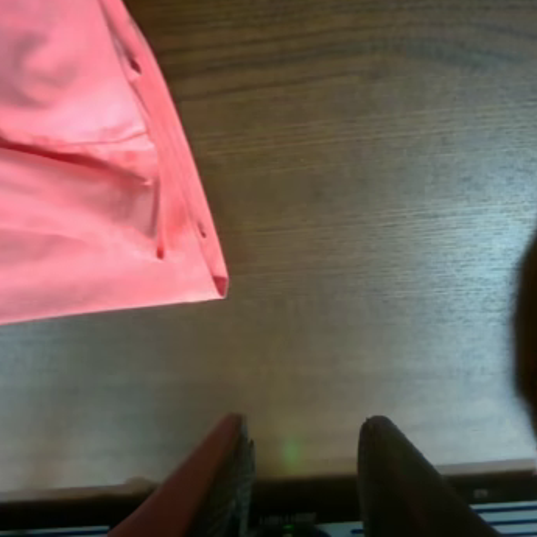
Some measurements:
What sideways direction in this view does the pink fabric located at (7,201) need to be moved for it to be in line with the gripper?
=> right
Does a 100 millimetres forward stroke of the gripper leave the fingertips short of the pink fabric located at (7,201)?
=> yes
